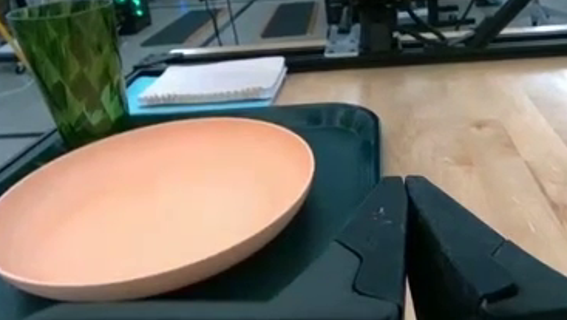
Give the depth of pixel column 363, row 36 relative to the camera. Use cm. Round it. 73 cm
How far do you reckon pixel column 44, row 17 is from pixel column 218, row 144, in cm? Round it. 19 cm
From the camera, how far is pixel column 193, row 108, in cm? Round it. 64 cm
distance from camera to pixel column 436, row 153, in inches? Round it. 18 in
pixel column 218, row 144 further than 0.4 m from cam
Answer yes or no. Yes
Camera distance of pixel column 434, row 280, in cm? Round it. 8 cm
